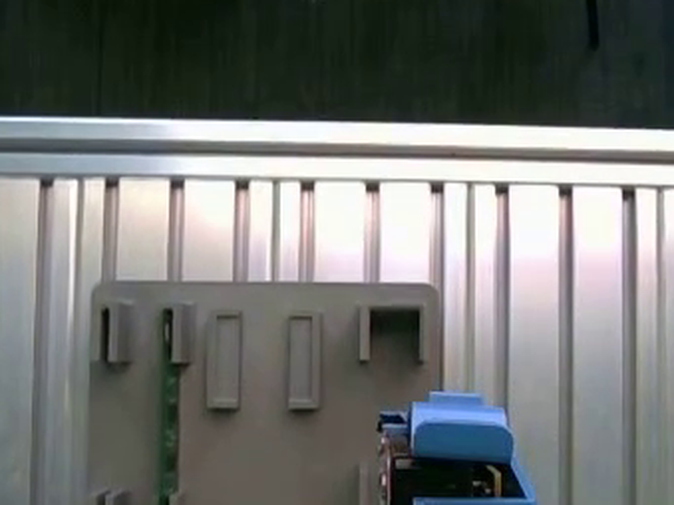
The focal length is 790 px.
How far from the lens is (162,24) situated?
1.392 metres

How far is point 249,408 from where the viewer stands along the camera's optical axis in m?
0.461

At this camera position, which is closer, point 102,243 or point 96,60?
point 102,243

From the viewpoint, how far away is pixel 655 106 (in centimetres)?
133.7

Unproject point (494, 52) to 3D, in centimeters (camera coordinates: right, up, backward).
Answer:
(26.7, 33.6, -136.1)

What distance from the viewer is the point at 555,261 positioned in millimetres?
479

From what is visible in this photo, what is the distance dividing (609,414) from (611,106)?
989 millimetres

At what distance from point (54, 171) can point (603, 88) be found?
42.46 inches

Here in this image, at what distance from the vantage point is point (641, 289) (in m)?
0.474

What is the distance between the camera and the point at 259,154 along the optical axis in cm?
50.2

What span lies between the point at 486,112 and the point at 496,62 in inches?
3.48

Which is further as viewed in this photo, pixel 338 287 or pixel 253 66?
pixel 253 66

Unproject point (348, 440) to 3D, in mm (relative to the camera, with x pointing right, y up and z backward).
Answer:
(7, -111, -456)

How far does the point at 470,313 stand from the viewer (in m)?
0.476

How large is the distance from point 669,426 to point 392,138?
9.65 inches

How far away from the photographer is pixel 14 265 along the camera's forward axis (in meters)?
0.488

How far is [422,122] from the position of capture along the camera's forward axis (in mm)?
1344

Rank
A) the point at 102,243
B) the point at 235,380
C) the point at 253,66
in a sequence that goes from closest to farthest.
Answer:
the point at 235,380 → the point at 102,243 → the point at 253,66

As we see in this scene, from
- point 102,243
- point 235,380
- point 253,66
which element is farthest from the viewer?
point 253,66

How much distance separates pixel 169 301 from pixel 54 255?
0.078 metres

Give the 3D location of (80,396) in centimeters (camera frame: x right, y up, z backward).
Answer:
(-15.3, -8.6, -47.3)

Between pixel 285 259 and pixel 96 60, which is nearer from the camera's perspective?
pixel 285 259

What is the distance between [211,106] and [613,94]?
0.677 meters
